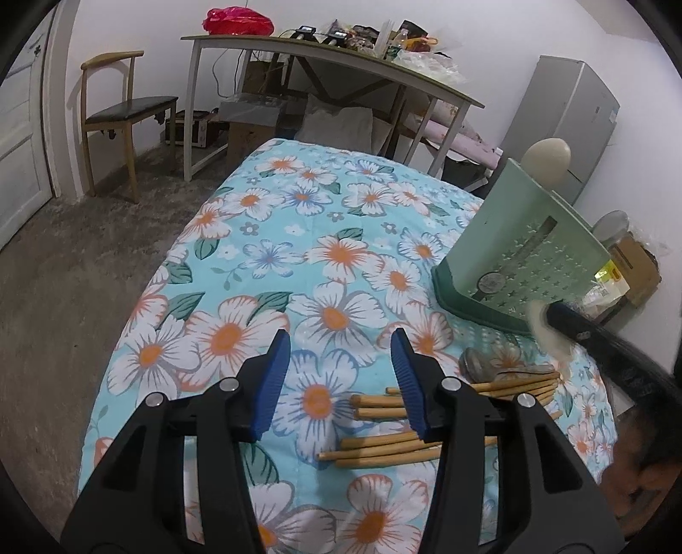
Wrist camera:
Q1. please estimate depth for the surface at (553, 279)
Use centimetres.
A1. 18.3 cm

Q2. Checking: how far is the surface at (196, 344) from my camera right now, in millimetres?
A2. 136 mm

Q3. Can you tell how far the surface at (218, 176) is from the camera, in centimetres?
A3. 118.7 cm

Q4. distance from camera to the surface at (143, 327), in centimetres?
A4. 13.6 cm

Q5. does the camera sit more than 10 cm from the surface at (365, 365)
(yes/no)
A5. Yes

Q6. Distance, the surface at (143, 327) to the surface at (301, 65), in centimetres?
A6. 193.3 cm

